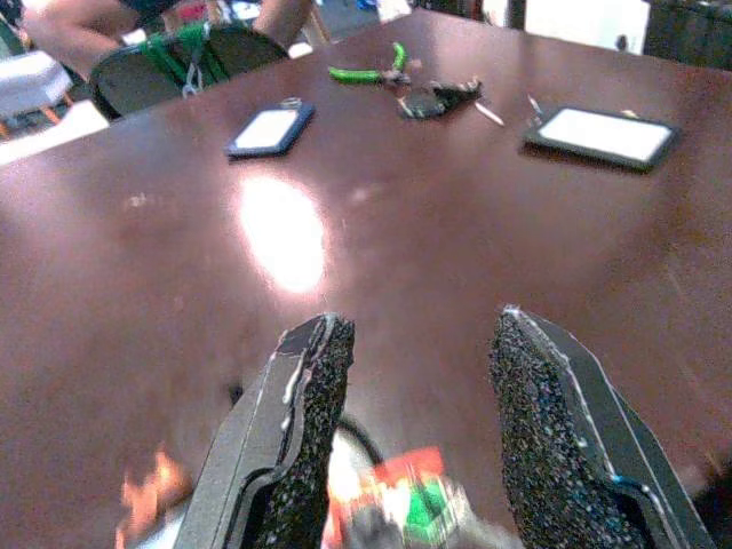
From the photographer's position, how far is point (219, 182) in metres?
0.46

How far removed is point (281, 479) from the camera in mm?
66

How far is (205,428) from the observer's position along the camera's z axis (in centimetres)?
23.7

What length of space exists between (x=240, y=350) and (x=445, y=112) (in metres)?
0.32

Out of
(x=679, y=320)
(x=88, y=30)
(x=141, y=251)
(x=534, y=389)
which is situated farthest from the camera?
(x=88, y=30)

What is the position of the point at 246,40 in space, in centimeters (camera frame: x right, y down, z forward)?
(-21.9, -41.4, 82.2)

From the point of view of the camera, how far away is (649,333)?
0.22 m

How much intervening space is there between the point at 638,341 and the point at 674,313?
1.01 inches

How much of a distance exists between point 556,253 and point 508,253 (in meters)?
0.03

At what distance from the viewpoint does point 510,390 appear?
9.7 cm

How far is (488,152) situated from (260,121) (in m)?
0.27

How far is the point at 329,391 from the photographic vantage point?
90 mm

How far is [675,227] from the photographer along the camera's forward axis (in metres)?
0.27

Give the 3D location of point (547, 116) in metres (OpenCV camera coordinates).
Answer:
(0.156, -0.138, 0.406)

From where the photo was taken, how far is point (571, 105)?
41.0 cm

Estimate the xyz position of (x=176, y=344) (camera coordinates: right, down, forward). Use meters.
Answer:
(-0.122, 0.045, 0.293)

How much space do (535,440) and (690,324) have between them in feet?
0.61

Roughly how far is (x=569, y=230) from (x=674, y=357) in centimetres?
10.5

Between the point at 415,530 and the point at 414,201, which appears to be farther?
the point at 414,201

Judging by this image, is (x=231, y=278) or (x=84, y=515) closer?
(x=84, y=515)

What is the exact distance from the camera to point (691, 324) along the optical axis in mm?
218

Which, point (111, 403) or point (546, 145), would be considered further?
point (546, 145)

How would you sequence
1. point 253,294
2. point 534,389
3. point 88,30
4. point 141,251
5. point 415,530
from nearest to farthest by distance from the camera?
point 534,389, point 415,530, point 253,294, point 141,251, point 88,30
